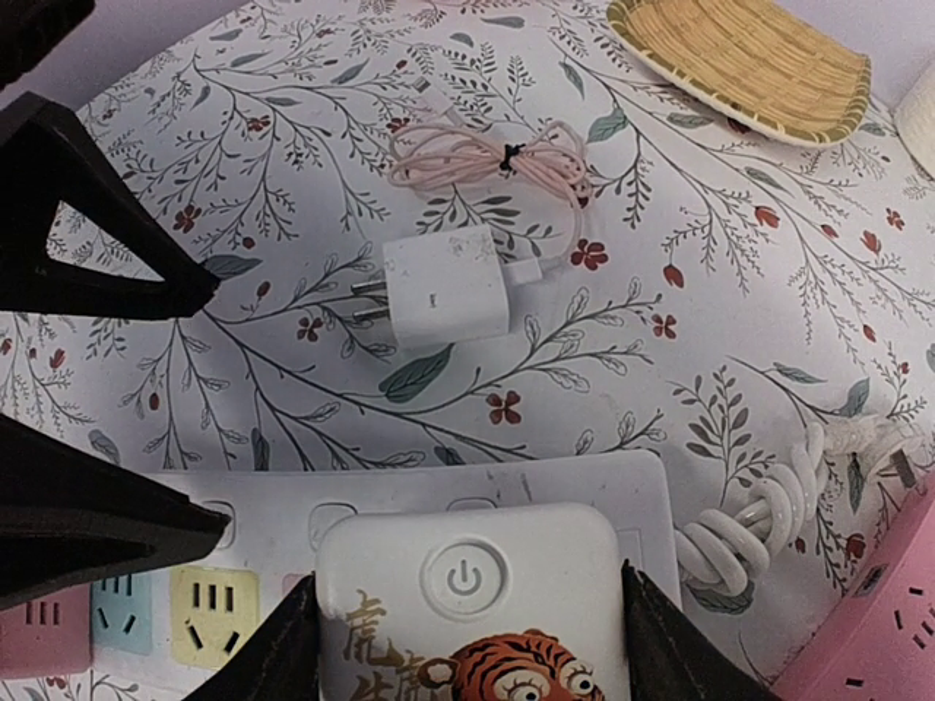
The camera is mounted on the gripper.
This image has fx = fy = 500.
Which direction of camera yaw, left or right, would take the white power strip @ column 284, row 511 farther from the middle of the image?

Right.

If this photo were flipped top-to-bottom, which side of the small white charger block @ column 446, row 288 would the white power strip be on: left or right?

Left.

